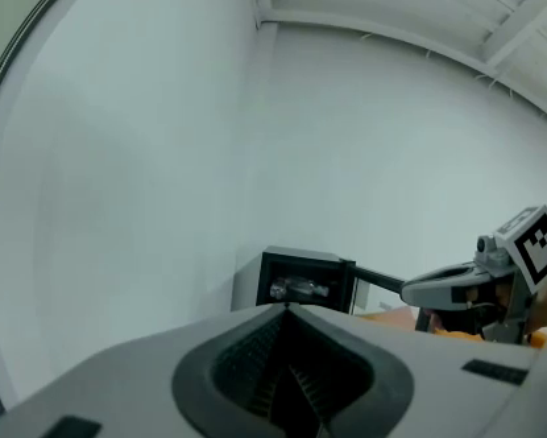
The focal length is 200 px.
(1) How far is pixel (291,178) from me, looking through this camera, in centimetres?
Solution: About 118.2 centimetres.
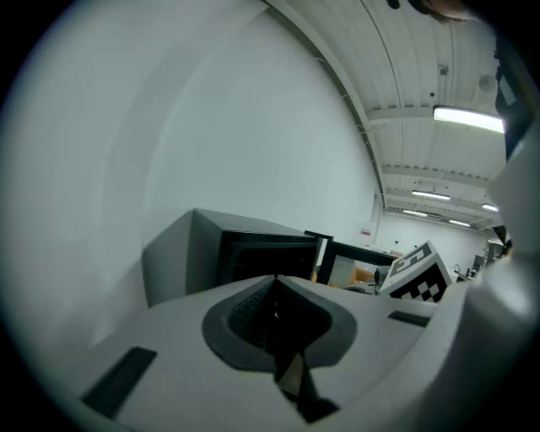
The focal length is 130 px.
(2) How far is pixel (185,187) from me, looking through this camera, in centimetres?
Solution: About 42.8 centimetres.
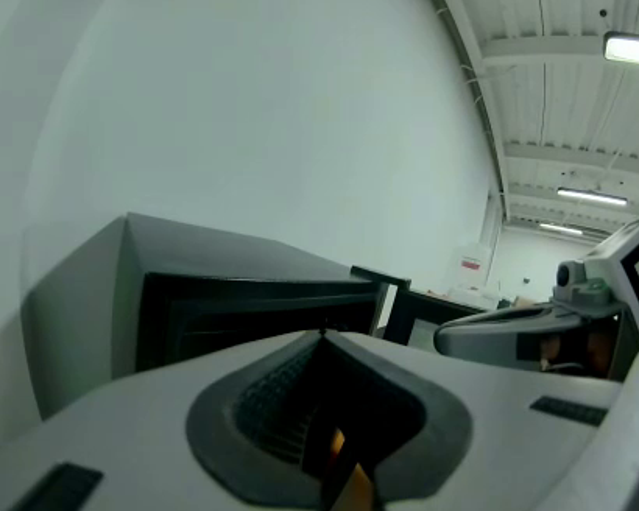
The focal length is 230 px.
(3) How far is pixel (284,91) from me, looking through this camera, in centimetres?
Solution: About 52.4 centimetres.
